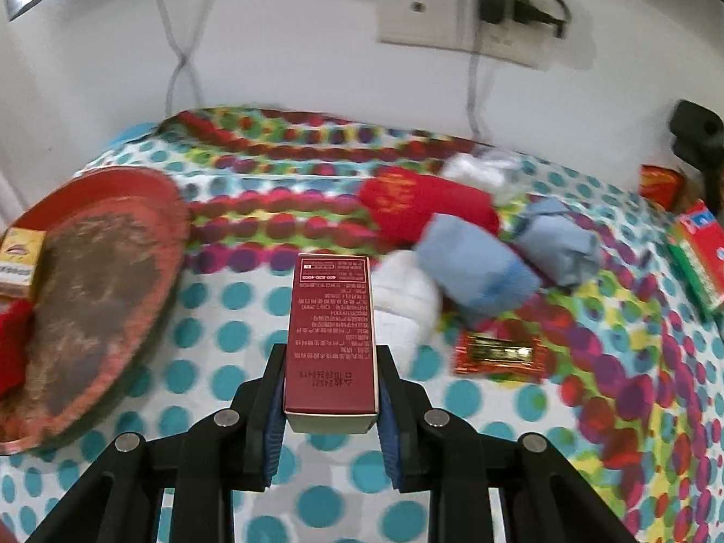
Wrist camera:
Test: the dark red box width greater than 1.3 centimeters? (Y/N)
=> Y
Let me check the distance from the white sock near (406,297) to the red sock near (416,205). I need it in centimetres. Leave out the unit.
=> 7.5
Depth of the dark red box from the viewer, in centimetres? Leave out the unit.
=> 10.8
depth check: the red sock near (416,205) vs the tray, which is farther
=> red sock
Depth-wise, the white sock near (406,297) or the wall socket: which comes first?
=> white sock
